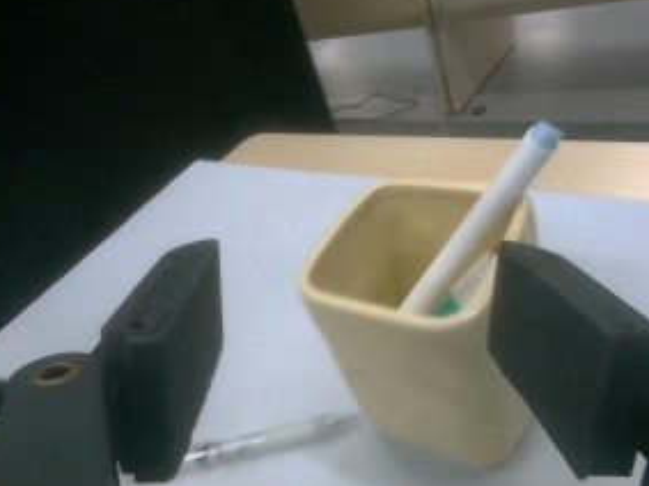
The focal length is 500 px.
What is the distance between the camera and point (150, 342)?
0.066m

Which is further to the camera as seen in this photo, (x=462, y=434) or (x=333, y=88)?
(x=333, y=88)

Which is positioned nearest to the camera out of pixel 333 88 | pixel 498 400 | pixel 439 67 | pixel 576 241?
pixel 498 400

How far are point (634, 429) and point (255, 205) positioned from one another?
44.8 centimetres

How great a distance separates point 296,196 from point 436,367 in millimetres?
321

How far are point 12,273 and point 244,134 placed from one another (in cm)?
74.6

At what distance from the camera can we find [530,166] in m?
0.192

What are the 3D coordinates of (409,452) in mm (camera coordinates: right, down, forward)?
(44, 109, 259)

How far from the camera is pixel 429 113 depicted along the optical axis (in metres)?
1.884

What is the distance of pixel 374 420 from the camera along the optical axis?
0.859 ft

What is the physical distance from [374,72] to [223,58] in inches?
42.44

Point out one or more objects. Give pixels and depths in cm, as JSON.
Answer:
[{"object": "white pen", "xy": [480, 225], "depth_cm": 20.6}, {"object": "cup", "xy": [420, 345], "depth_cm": 18.1}]

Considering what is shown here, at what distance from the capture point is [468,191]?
0.737 feet

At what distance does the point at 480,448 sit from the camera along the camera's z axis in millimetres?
223

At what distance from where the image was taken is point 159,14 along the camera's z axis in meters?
1.292

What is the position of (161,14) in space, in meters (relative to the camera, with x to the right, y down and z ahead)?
(-0.430, -0.604, 1.299)

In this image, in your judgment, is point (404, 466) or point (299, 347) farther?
point (299, 347)

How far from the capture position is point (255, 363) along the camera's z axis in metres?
0.341
